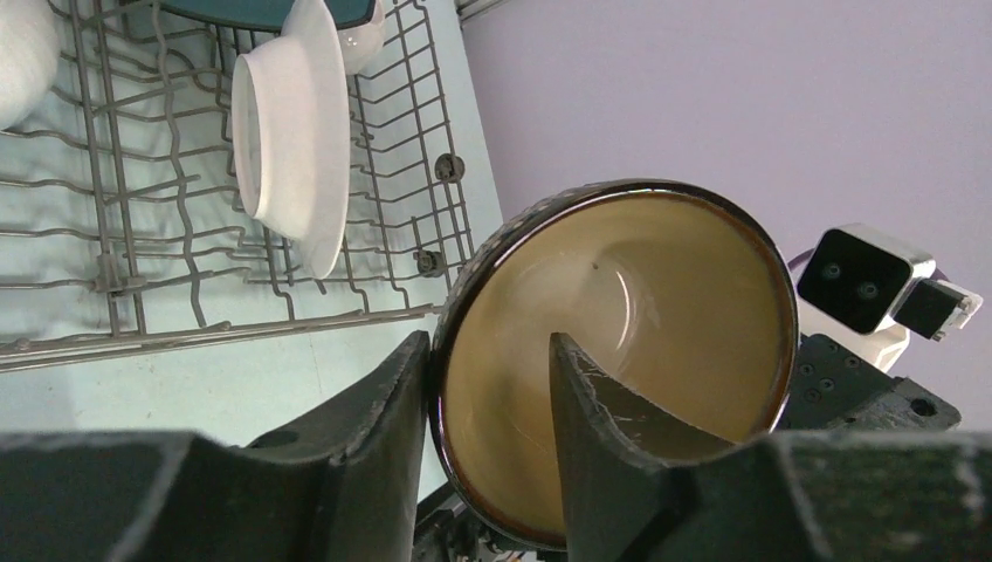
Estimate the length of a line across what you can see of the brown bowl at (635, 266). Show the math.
Real size ≈ 10.7 cm
Edge pixels: (435, 440), (774, 247)
Apparent size = √((774 − 435)² + (440 − 247)²) = 390 px
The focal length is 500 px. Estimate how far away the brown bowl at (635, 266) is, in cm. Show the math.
Depth = focal length × real size ÷ apparent size = 500 × 10.7 ÷ 390 = 13.7 cm
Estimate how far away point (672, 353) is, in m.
0.159
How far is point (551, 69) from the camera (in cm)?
84.2
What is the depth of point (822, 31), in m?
0.669
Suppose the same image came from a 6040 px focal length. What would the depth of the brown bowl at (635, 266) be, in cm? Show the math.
Depth = focal length × real size ÷ apparent size = 6040 × 10.7 ÷ 390 = 165.7 cm
